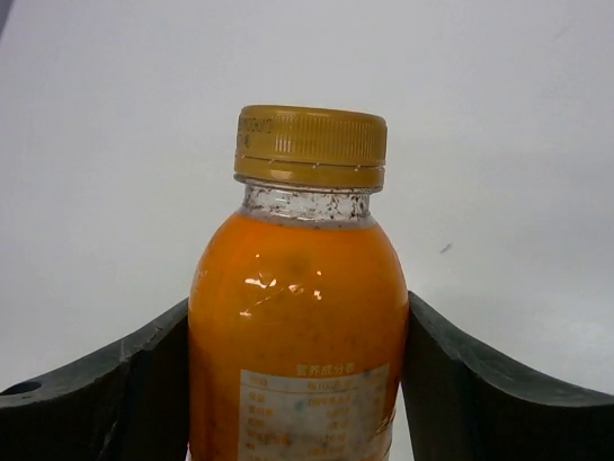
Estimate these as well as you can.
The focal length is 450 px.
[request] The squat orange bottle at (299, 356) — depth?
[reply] 10cm.
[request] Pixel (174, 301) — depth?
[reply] 39cm.
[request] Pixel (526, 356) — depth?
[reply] 30cm.
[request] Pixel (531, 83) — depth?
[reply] 35cm.
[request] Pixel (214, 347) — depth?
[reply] 10cm.
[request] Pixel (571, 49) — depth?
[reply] 34cm.
